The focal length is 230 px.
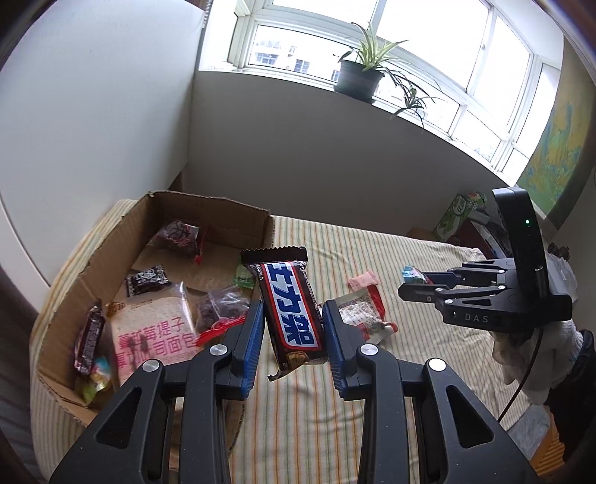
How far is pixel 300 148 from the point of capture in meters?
0.69

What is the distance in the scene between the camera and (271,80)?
528mm

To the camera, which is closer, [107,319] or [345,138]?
[107,319]

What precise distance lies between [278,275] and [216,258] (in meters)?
0.16

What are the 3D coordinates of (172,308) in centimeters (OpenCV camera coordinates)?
(-10.0, 5.1, 16.6)

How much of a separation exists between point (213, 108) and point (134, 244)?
1.764ft

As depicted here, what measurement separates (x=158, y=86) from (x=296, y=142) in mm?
450

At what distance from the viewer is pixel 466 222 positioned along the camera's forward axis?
796mm

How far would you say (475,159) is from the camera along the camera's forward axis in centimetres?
70.6

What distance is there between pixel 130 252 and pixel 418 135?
0.87 m

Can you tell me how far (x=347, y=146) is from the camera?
690mm

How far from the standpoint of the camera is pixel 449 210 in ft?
2.90

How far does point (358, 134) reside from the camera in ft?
2.16

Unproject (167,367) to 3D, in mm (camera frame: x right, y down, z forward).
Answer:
(-48, 45, 68)

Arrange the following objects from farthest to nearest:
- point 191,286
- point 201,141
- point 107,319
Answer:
point 201,141
point 191,286
point 107,319

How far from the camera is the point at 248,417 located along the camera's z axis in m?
0.15

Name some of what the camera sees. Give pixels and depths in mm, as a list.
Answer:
- potted plant (360, 76): 531 mm
- sliced bread pack (153, 335): 145 mm
- brown chocolate bar (289, 309): 116 mm
- cardboard box (209, 209): 261 mm

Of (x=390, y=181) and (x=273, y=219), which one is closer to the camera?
(x=273, y=219)
